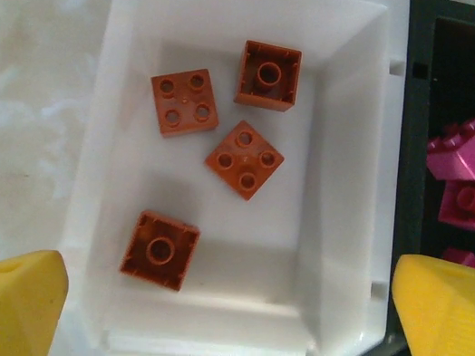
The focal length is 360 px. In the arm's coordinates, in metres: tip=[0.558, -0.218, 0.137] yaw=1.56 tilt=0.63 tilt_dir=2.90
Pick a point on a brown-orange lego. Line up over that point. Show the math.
Brown-orange lego: at (161, 247)
Going straight down, the gripper lands at: (200, 235)
Gap right in the picture ≈ -0.019 m
Gap up in the picture ≈ -0.006 m
Picture right, in the arm's axes = (cos(yaw), sin(yaw)) = (cos(1.56), sin(1.56)) = (0.011, 1.000)
Picture up, in the arm's axes = (-sin(yaw), cos(yaw)) = (-1.000, 0.011)
Move = gap right × picture right + gap up × picture up = -0.019 × (0.011, 1.000) + (-0.006) × (-1.000, 0.011) = (0.006, -0.019) m
Target = tip + move = (0.558, -0.218) + (0.006, -0.019) = (0.564, -0.237) m
Length of the move = √(0.006² + (-0.019)²) = 0.01992 m
Already lined up (within 0.02 m)? 0.01992 < 0.02, so yes
